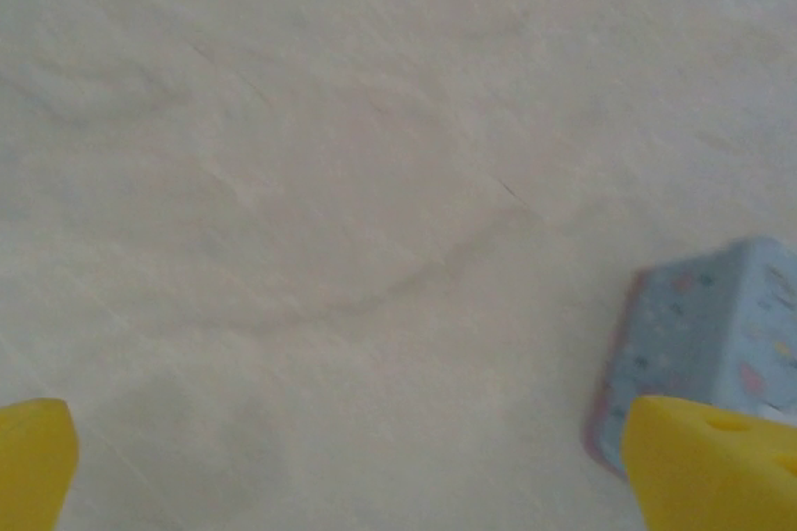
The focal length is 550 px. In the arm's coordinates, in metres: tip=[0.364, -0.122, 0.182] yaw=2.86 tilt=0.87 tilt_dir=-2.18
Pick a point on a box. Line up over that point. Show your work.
Box: pixel (721, 331)
Where the gripper would land: (215, 425)
Error right in the image ~ 0.218 m
Error up in the image ~ 0.038 m
Image right, in the arm's axes = (cos(yaw), sin(yaw)) = (cos(2.86), sin(2.86)) = (-0.961, 0.278)
Image up, in the arm's axes = (-sin(yaw), cos(yaw)) = (-0.278, -0.961)
Move = error right * image right + error up * image up = 0.218 * (-0.961, 0.278) + 0.038 * (-0.278, -0.961) = (-0.220, 0.024) m
Goal = tip + move = (0.364, -0.122) + (-0.220, 0.024) = (0.144, -0.098) m
Length of the move = sqrt((-0.220)**2 + 0.024**2) = 0.221 m
Already lined up (within 0.02 m)? 0.221 >= 0.02, so no
